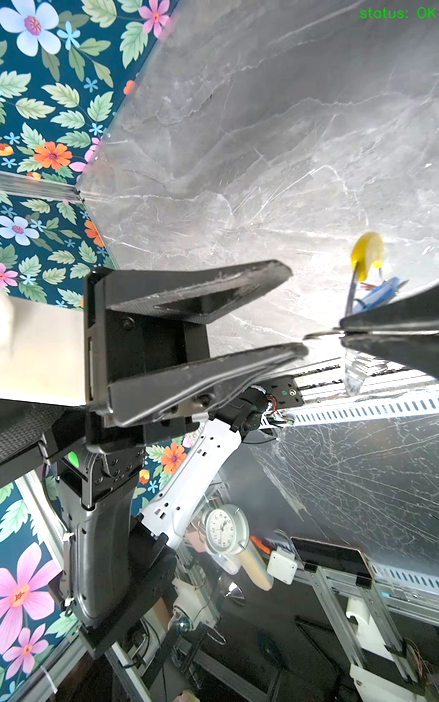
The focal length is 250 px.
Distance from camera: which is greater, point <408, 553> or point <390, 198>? Depth comparison of point <408, 553> and point <390, 198>: the farther is point <408, 553>.
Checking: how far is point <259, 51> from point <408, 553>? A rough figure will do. Taking depth into account, point <259, 51> and point <408, 553> are 96 cm apart.
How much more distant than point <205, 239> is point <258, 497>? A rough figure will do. From the camera, point <258, 497> is more distant than point <205, 239> by 12 cm.
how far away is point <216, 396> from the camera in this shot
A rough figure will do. Seen from the camera, point <216, 396> lies at a depth of 14 cm.
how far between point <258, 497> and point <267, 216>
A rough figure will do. Taking depth into account, point <258, 497> and point <267, 216> are 71 cm apart.
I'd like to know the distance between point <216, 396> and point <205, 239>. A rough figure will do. Between point <216, 396> and point <205, 239>, the distance is 49 cm.
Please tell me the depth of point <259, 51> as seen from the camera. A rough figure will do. The range from the camera to point <259, 51> is 41 cm.
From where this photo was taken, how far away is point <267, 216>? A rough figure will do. The scene depth at point <267, 216> is 47 cm.
